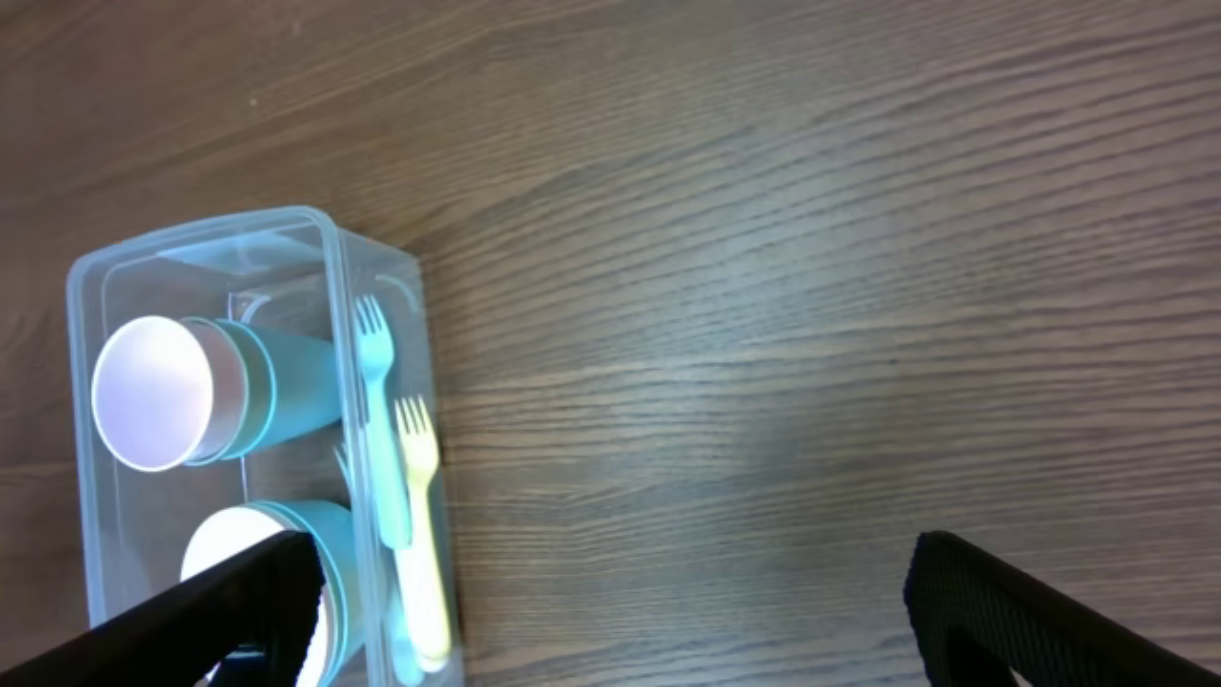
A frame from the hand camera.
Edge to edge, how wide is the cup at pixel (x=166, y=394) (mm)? 80 mm
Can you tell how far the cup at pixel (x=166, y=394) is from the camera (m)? 0.297 m
